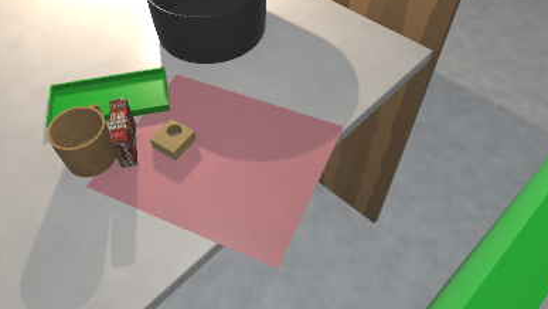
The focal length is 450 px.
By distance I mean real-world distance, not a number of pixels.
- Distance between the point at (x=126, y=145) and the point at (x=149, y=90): 7.9 inches
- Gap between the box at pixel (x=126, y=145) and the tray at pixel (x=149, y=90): 0.8 inches
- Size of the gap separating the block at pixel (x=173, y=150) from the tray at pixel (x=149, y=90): 1.7 inches
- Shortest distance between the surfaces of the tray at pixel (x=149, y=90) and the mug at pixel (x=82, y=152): 0.8 inches
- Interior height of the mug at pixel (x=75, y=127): 3.2 inches
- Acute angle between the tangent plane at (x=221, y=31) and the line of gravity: 1°
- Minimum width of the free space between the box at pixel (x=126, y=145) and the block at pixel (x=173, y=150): 1.1 inches
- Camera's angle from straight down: 37°
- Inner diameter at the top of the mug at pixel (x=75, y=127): 3.5 inches
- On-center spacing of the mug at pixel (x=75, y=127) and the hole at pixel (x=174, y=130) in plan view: 6.3 inches
